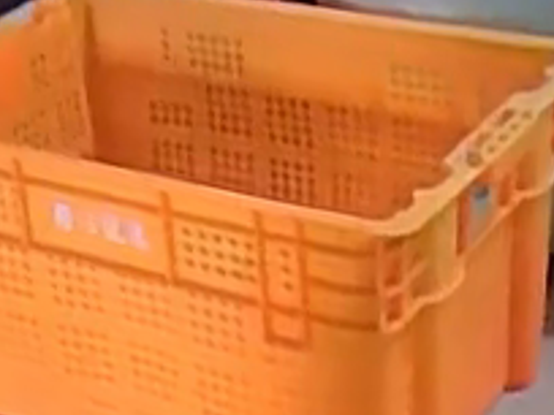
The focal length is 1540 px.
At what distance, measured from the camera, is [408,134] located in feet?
5.012

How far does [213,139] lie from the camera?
169.3cm

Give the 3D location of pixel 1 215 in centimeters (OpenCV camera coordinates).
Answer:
(-23.9, 0.7, 132.5)

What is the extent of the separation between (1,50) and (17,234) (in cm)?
28.8

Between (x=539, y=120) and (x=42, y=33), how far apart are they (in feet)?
1.709

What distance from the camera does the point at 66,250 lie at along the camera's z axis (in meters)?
1.309

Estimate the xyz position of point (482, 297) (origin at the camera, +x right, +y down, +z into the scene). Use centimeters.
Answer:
(18.7, 8.2, 141.4)

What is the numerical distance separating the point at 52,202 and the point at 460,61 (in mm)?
396

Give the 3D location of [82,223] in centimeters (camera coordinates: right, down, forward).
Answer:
(-16.2, 1.4, 127.9)

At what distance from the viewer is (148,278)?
1278mm

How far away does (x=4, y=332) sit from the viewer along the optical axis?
1.413m

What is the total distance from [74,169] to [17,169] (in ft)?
0.226

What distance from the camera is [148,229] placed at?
4.065 ft

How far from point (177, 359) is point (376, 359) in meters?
0.198

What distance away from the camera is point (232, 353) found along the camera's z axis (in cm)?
128.2

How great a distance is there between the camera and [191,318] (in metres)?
1.282

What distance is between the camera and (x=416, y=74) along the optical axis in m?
1.465

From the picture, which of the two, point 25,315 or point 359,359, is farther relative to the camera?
point 25,315

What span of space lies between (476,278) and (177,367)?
28.7 centimetres
